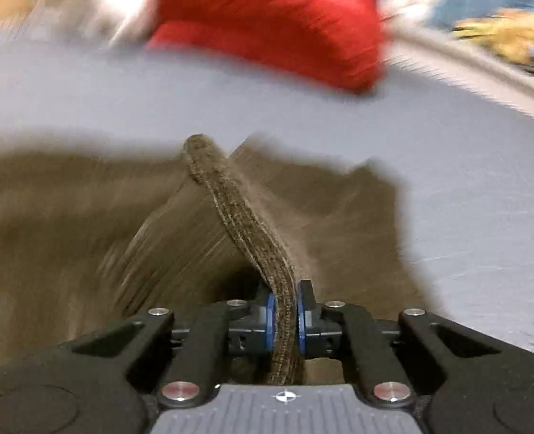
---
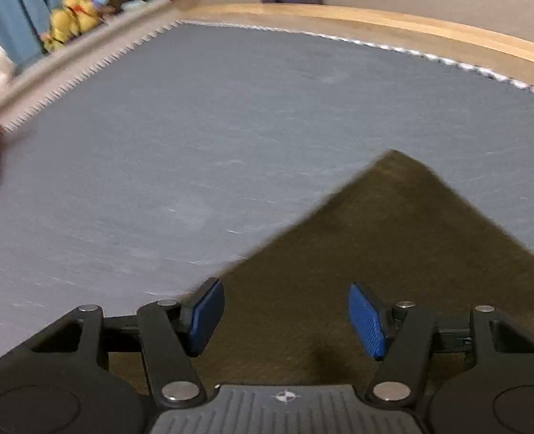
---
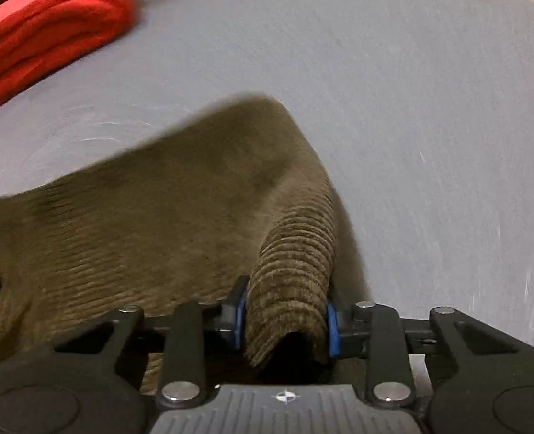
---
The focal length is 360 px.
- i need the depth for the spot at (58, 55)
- It's 77.1 cm away.
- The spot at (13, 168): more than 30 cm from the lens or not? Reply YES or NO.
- YES
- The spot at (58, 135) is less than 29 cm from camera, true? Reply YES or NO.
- NO
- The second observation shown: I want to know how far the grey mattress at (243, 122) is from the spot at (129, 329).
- Just about 47.2 cm.
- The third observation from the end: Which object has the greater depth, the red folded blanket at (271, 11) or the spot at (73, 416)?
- Farther: the red folded blanket at (271, 11)
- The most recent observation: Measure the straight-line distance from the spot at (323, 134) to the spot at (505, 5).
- About 55.0 cm.
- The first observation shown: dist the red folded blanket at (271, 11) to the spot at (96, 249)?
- Just about 62.4 cm.
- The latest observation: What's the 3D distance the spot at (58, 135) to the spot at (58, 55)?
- Around 42.6 cm, point to point.
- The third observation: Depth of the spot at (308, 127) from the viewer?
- Somewhere near 37.1 cm.
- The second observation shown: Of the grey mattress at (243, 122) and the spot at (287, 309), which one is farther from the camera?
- The grey mattress at (243, 122), by depth.
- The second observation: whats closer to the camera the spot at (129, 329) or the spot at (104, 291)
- the spot at (129, 329)
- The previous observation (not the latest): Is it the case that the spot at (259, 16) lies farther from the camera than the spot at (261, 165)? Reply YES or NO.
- YES
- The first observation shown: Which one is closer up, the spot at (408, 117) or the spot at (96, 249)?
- The spot at (96, 249) sits closer.
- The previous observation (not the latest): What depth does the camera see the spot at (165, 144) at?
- 56.0 cm.
